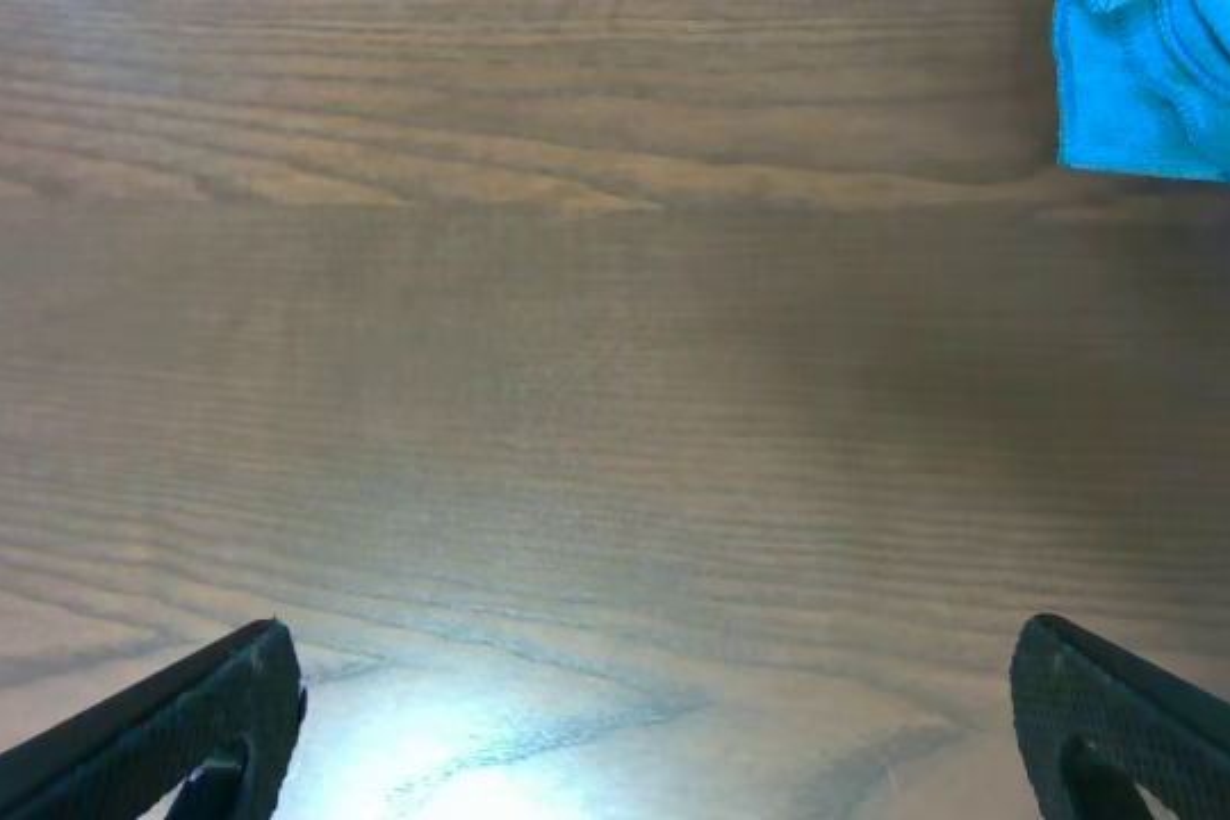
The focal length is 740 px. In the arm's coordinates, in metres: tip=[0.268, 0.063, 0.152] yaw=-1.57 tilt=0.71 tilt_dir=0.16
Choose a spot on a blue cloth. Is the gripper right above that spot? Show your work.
Blue cloth: at (1222, 89)
Where the gripper would land: (709, 635)
Error right in the image: about 0.178 m
Error up in the image: about 0.180 m
Image right, in the arm's axes = (cos(yaw), sin(yaw)) = (cos(-1.57), sin(-1.57)) = (0.001, -1.000)
Image up, in the arm's axes = (-sin(yaw), cos(yaw)) = (1.000, 0.001)
Move = error right * image right + error up * image up = 0.178 * (0.001, -1.000) + 0.180 * (1.000, 0.001) = (0.180, -0.178) m
Goal = tip + move = (0.268, 0.063) + (0.180, -0.178) = (0.448, -0.115) m
Length of the move = sqrt(0.180^2 + (-0.178)^2) = 0.253 m
Lined up (within 0.02 m)? 0.253 >= 0.02, so no
